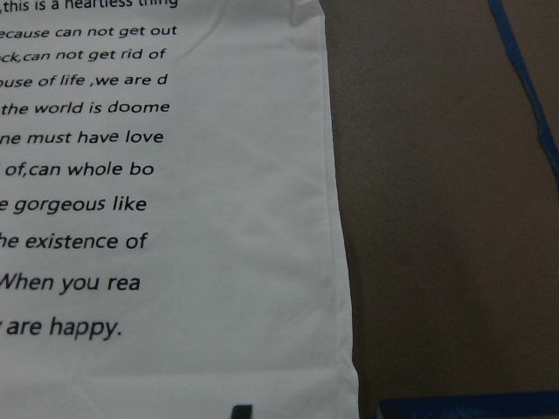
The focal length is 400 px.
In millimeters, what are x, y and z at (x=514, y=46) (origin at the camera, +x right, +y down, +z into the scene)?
(157, -108, 269)

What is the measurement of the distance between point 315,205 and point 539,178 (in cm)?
12.8

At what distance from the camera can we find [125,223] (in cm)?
22.2

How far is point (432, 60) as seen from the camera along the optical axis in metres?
0.266

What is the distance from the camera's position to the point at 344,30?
0.914ft

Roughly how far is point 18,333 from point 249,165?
0.146 m

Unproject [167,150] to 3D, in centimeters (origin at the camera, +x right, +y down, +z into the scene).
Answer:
(-6.8, -3.4, 24.1)

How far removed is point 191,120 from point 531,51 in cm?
22.8

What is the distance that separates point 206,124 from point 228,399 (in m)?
0.154

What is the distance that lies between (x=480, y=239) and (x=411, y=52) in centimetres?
13.4

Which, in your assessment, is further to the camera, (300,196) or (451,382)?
(300,196)

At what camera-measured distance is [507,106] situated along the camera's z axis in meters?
0.250

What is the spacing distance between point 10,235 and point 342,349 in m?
0.187

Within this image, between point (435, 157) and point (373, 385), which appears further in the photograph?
point (435, 157)

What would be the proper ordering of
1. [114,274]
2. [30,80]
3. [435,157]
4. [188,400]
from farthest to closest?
[30,80] → [435,157] → [114,274] → [188,400]

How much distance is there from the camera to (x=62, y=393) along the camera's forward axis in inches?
7.39

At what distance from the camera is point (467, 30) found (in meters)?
0.276

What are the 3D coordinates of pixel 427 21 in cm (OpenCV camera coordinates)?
(10.2, -13.0, 28.1)

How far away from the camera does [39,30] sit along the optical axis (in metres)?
0.282

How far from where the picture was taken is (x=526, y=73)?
26.0cm

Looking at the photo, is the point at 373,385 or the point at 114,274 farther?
the point at 114,274

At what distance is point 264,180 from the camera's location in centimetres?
23.1

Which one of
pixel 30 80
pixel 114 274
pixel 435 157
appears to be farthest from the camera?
pixel 30 80
